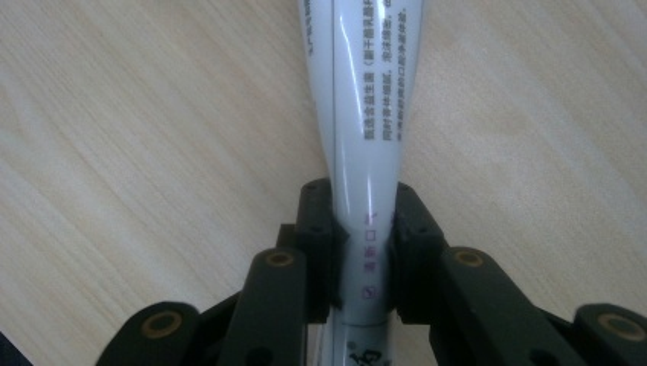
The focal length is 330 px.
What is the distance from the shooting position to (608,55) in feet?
0.345

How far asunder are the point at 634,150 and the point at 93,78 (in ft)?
0.607

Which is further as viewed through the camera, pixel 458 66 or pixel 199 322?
pixel 458 66

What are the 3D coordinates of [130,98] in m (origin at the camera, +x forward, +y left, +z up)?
(0.116, 0.068, 0.030)

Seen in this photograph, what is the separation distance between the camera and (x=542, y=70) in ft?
0.351

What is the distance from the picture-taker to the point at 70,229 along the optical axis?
0.407ft

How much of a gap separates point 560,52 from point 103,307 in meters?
0.186

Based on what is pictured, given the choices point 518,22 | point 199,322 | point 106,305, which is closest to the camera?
point 199,322

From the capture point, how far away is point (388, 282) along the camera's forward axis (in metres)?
0.079

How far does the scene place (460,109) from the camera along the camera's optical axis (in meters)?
0.110

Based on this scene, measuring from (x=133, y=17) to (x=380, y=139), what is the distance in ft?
0.326

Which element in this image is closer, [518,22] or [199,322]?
[199,322]

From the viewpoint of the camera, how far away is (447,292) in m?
0.064

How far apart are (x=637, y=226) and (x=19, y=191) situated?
221 mm

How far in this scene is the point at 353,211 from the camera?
7.6cm

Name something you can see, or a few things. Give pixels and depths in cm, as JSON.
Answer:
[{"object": "white toothpaste tube", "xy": [363, 115], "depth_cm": 7.0}]

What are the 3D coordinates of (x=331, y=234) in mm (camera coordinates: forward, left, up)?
(80, -2, -12)

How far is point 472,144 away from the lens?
0.364ft
